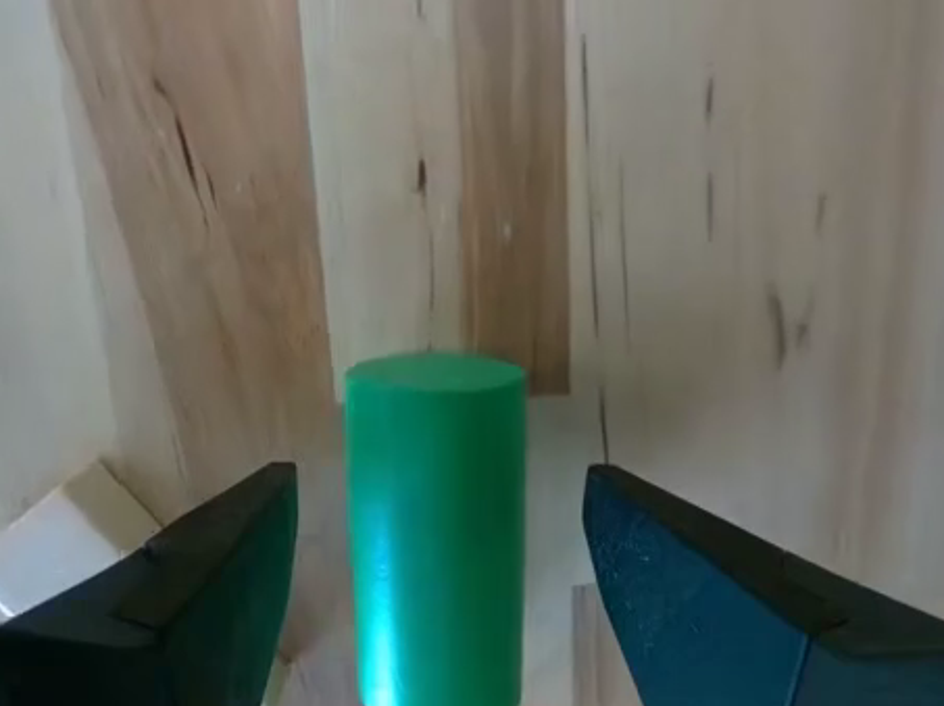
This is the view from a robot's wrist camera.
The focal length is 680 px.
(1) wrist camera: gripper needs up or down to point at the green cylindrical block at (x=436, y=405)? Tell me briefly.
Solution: It's up.
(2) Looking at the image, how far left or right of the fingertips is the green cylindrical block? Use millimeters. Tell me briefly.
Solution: It comes to 4mm to the left.
